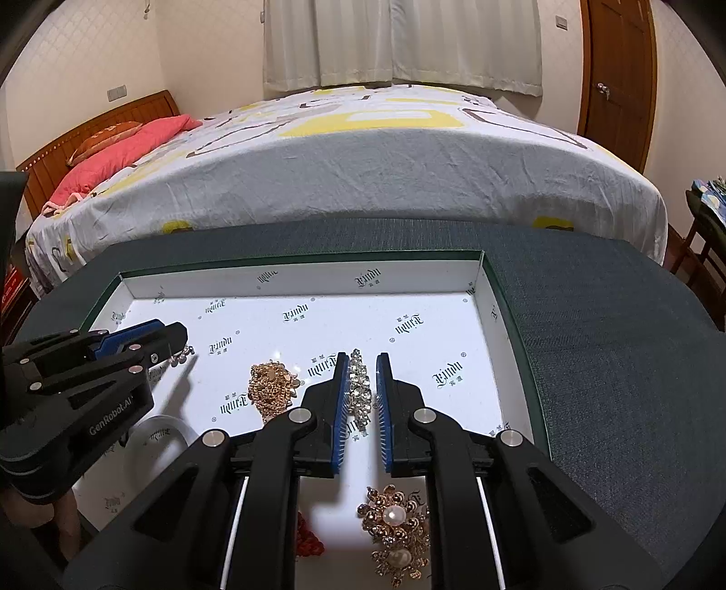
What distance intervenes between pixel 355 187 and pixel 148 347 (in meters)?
0.281

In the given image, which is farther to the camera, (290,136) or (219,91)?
(219,91)

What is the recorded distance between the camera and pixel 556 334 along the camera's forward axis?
167mm

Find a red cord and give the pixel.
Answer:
(309,540)

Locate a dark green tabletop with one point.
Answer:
(613, 363)

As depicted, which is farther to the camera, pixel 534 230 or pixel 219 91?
pixel 219 91

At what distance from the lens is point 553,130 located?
1.330 ft

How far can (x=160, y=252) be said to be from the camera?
1.053ft

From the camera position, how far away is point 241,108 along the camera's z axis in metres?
1.382

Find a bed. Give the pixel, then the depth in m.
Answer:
[386,173], 0.309 m

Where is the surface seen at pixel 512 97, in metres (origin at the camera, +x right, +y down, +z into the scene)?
(0.902, -1.175, 1.194)

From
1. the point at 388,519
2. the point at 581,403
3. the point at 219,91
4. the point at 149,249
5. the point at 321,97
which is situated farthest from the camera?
the point at 219,91

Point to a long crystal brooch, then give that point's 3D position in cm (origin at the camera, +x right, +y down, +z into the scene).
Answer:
(361, 390), at (-0.1, 5.2, 14.3)

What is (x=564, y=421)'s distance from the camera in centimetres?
11.8

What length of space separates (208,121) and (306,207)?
62.12 inches

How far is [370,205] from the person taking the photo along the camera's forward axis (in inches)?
12.93

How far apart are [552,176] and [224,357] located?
0.395m

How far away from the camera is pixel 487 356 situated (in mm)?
152

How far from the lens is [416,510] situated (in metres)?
0.091

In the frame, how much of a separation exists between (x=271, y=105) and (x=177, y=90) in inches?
45.74

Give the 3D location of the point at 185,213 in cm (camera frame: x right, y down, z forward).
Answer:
(-28.5, -12.6, 37.1)
